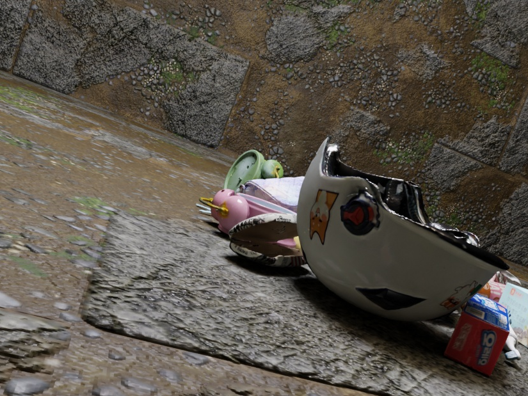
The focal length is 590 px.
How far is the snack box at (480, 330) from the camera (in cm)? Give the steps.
Edge pixels: (495, 301), (465, 366)
True span ≈ 8.7 cm
Span in the image = sqrt((495 - 465)^2 + (366 - 301)^2) = 72 px
Depth = focal length * true span / span in the image = 590 * 8.7 / 72 = 71.3 cm
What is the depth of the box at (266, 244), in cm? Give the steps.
Edge pixels: (229, 243), (299, 243)
True span ≈ 9.0 cm
Span in the image = 299 - 229 = 70 px
Depth = focal length * true span / span in the image = 590 * 9.0 / 70 = 75.9 cm
